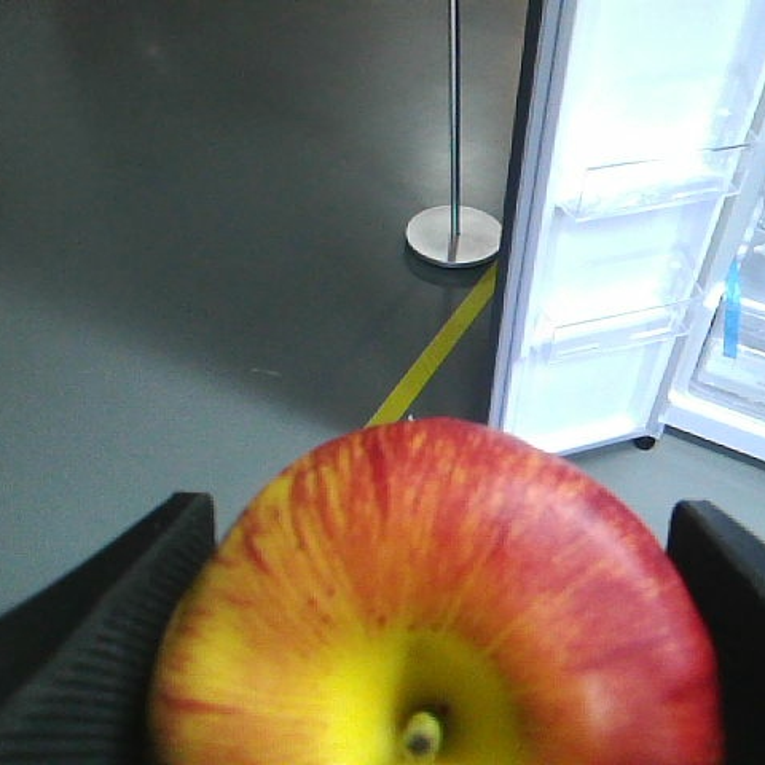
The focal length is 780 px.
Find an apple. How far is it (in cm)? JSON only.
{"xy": [432, 593], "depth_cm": 8.9}
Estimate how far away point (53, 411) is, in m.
1.657
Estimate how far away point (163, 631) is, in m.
0.091
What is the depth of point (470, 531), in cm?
9.1
